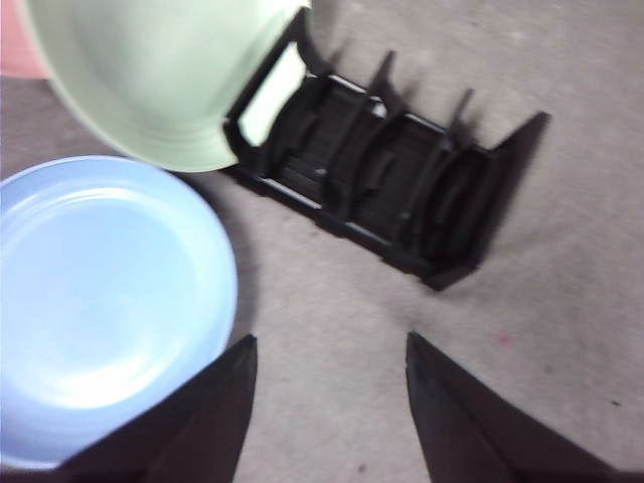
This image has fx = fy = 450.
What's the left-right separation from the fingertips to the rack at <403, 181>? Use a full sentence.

The lateral shift required before the jaws line up with the rack at <403, 181> is 2.2 inches right.

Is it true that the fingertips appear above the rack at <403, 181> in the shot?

No.

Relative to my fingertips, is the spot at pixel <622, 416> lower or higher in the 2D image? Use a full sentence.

The spot at pixel <622, 416> is lower in the 2D image.

